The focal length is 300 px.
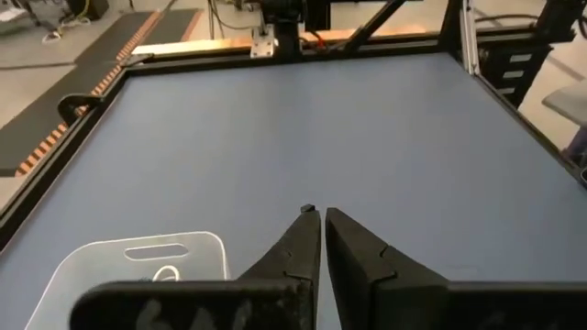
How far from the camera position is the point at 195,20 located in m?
3.38

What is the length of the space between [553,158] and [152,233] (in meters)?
0.55

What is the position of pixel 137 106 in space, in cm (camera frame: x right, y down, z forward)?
(-30.9, -11.9, 57.4)

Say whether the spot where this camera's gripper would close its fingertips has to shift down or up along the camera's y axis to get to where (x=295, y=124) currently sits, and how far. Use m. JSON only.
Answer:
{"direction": "up", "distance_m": 0.093}

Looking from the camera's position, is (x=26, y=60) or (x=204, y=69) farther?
(x=26, y=60)

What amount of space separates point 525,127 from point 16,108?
308.4cm

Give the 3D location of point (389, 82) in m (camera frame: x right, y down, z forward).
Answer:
(0.185, -0.170, 0.586)

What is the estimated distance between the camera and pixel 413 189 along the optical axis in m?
0.39

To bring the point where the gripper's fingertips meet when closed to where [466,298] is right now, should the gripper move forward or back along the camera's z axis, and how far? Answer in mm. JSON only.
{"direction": "back", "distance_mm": 75}

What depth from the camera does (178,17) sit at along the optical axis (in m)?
3.45

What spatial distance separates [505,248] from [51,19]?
15.584 ft

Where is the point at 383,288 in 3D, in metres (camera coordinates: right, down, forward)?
(0.016, 0.023, 0.055)

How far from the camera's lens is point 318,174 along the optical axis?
41.7 centimetres

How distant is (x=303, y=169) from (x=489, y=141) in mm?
286

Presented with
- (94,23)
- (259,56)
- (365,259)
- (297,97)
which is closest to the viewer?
(365,259)

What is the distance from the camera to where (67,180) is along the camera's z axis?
43.8 centimetres

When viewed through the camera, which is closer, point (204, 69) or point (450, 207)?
point (450, 207)

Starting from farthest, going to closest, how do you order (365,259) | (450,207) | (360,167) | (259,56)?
(259,56) > (360,167) > (450,207) > (365,259)

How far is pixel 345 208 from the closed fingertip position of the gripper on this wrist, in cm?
26.9

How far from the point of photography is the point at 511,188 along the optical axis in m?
0.38

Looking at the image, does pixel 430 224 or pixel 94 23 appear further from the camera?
pixel 94 23

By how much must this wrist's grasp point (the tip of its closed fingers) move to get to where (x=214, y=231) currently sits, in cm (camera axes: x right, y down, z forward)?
(-10.9, 5.8, 24.9)

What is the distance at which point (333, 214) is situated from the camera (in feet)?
0.32

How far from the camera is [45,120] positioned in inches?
82.44

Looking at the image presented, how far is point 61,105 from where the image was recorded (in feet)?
1.80

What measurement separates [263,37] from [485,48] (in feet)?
1.83

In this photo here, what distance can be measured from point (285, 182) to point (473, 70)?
1.511ft
